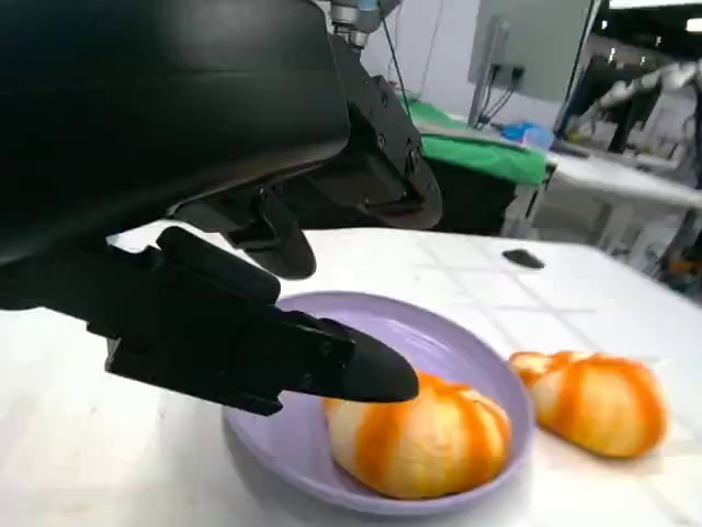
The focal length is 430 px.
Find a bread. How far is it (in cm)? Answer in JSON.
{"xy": [434, 445], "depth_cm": 20.7}
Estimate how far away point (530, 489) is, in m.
0.24
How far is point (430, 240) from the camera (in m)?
0.60
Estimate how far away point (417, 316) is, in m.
0.36
